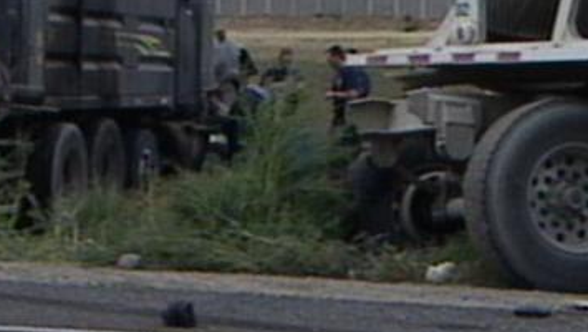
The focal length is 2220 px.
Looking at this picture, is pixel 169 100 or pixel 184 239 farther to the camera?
pixel 169 100

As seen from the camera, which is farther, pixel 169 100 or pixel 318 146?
pixel 169 100

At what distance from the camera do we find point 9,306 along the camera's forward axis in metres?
11.5

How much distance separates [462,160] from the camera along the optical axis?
44.2 feet

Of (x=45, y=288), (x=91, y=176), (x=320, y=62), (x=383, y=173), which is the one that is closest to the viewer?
(x=45, y=288)

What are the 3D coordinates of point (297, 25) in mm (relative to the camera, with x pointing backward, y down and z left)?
(-55365, -3489, -84)

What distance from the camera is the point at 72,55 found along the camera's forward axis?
18360mm

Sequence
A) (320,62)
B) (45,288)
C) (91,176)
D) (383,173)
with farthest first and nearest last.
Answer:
(320,62) → (91,176) → (383,173) → (45,288)

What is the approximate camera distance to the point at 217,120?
74.1 feet

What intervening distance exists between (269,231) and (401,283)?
1210mm

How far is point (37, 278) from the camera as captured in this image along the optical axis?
13012mm

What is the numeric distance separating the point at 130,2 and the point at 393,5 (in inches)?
576

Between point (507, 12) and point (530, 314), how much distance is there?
297 centimetres

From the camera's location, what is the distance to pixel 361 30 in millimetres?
42746

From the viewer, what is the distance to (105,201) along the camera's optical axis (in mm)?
15891

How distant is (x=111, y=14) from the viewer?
756 inches

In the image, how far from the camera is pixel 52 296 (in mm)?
11992

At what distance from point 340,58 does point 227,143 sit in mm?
2008

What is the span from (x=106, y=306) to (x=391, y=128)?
3.24 m

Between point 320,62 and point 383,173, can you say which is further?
point 320,62

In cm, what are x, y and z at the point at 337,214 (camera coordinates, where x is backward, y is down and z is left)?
(-1474, 32, -28)

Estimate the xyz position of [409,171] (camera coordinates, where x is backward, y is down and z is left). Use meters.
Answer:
(-14.41, 0.04, -0.75)

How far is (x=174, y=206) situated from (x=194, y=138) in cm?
740
